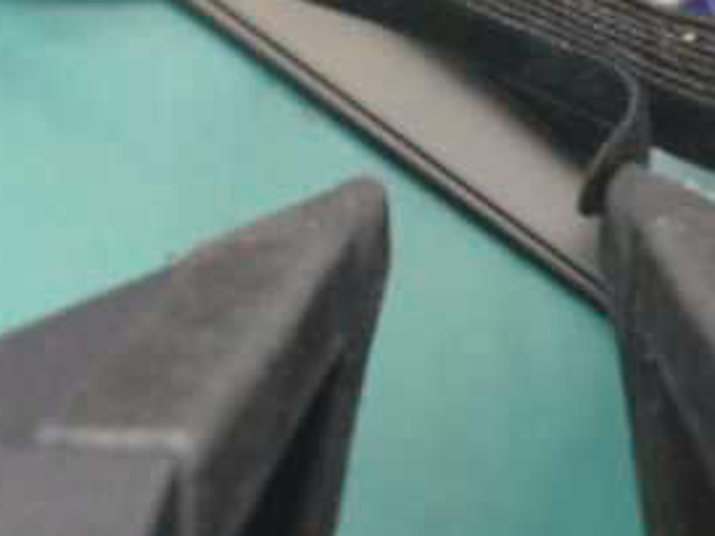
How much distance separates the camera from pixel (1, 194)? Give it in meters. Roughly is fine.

0.53 m

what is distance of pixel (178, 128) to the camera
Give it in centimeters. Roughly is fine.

63 cm

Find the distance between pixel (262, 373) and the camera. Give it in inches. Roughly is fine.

4 in

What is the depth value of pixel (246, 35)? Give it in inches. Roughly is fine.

27 in

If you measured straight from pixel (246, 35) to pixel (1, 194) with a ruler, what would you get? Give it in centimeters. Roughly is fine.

18 cm

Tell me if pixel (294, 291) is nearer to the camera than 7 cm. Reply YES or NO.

NO

